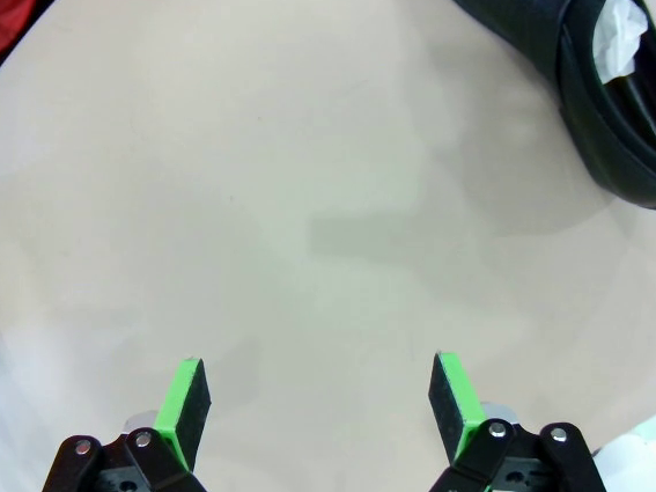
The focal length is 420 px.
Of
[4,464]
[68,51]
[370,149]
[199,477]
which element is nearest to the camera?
[370,149]

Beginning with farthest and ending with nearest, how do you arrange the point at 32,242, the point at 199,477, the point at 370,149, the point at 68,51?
the point at 199,477
the point at 32,242
the point at 68,51
the point at 370,149

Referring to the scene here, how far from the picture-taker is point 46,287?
1.136 feet

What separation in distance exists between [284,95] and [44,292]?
0.30 metres

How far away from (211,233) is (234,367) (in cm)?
11.1

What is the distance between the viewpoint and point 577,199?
9.85 inches

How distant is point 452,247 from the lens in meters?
0.27

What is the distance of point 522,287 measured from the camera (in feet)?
0.89

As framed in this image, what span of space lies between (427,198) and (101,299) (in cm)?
28.7

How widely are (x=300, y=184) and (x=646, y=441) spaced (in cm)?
52.7

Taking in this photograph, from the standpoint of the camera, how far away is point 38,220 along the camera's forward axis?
1.087ft

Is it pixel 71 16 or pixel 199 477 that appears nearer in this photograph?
pixel 71 16

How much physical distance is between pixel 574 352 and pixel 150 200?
34.6 cm

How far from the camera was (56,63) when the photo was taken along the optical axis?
0.29 meters

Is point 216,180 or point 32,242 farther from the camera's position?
point 32,242

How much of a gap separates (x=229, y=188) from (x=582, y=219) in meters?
0.25

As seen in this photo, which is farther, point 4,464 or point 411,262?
point 4,464

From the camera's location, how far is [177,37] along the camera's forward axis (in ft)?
0.90

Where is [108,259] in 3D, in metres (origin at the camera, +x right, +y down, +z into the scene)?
(-0.187, 0.012, 0.324)

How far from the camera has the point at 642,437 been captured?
1.267ft

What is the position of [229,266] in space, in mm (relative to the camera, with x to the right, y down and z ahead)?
(-73, 15, 304)

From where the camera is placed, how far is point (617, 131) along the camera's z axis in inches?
6.54

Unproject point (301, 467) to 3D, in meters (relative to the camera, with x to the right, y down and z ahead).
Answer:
(-0.022, 0.196, 0.336)
